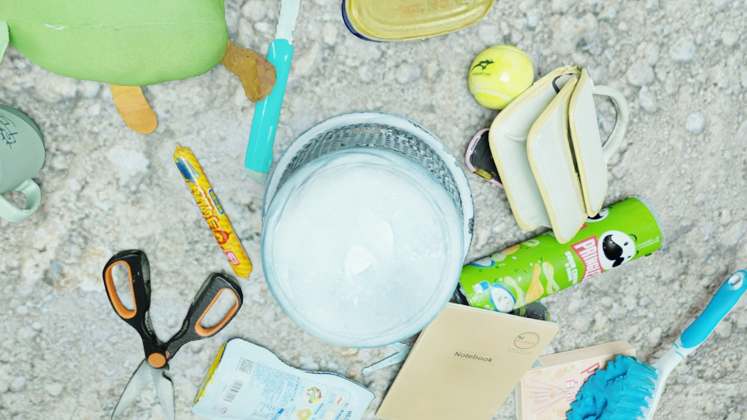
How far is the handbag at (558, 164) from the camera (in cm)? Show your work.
Edge pixels: (561, 66), (561, 243)
Physical span across the line of sight ~ 18.5 cm
Apparent span = 243 - 66 = 177 px
Focal length ~ 540 px
Distance = focal length * physical span / apparent span = 540 * 18.5 / 177 = 56.4 cm
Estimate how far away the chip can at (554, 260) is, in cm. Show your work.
Edge pixels: (456, 302), (658, 217)
Physical span across the line of sight ~ 25.1 cm
Apparent span = sqrt((658 - 456)**2 + (302 - 217)**2) = 219 px
Distance = focal length * physical span / apparent span = 540 * 25.1 / 219 = 61.9 cm
